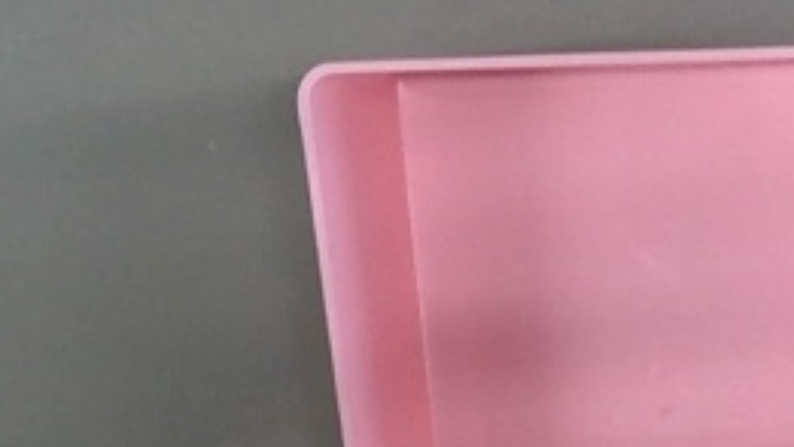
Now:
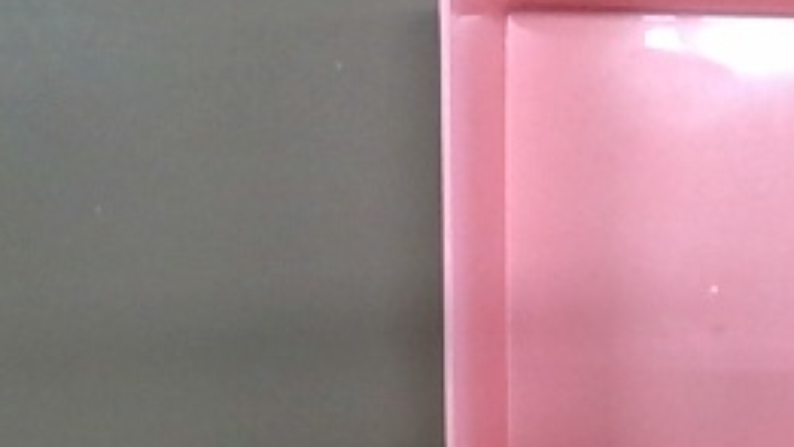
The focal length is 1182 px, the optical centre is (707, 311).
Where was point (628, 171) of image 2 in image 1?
[550, 245]
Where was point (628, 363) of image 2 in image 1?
out of view
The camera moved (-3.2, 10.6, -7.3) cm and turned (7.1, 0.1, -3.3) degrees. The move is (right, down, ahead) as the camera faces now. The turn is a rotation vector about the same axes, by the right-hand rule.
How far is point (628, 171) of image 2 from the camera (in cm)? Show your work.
Same point in image 1: (550, 245)
Lens distortion: small
With the camera's turn undone = (550, 245) rotated by (-7.1, -0.1, 3.3) degrees = (548, 383)
Parallax in y = 383 - 171 = 212 px
Pixels from centre = 383 - 311 = 72 px
Depth = (focal length · move down - pixels from centre · move ahead) / parallax = (1182 · 10.6 - 72 · (-7.3)) / 212 = (12529.2 - (-525.6)) / 212 = 13054.8 / 212 = 61.6 cm
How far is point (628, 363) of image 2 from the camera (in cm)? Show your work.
Same point in image 1: out of view, so can't triangulate
Estimated depth ≈ 64.1 cm
